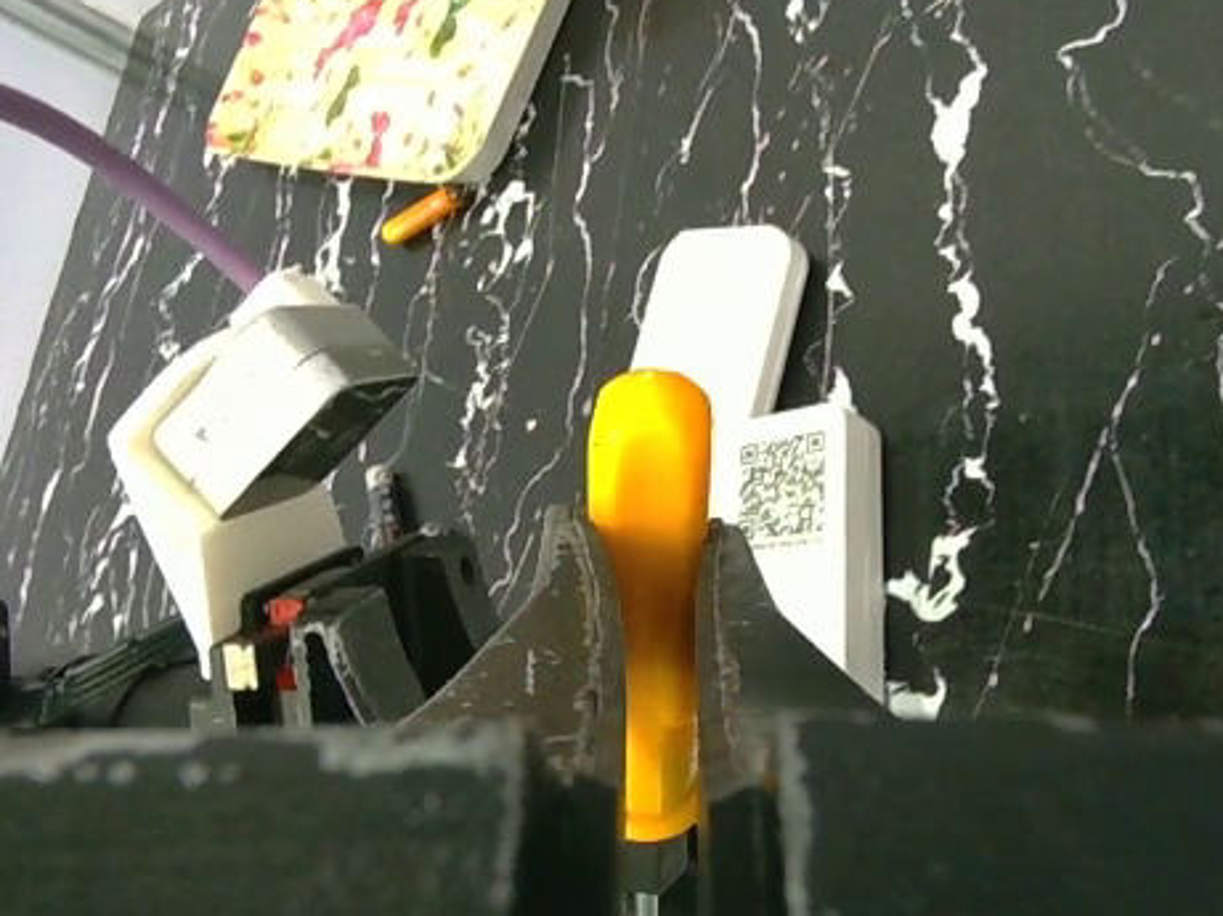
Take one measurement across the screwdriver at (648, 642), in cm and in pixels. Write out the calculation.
Actual size ≈ 6.3 cm
Edges: (648, 373), (648, 840)
Apparent size = 840 - 373 = 467 px
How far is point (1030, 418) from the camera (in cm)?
24.1
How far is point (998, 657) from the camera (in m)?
0.23
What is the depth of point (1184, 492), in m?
0.21
